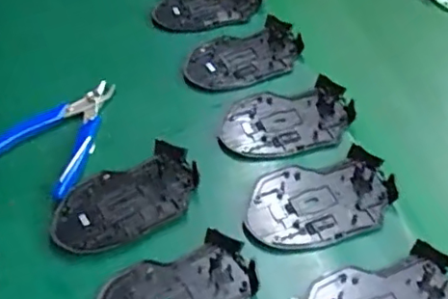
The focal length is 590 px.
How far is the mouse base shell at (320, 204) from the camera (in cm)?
44.3
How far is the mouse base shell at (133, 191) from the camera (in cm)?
44.9
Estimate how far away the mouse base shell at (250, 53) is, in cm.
56.2
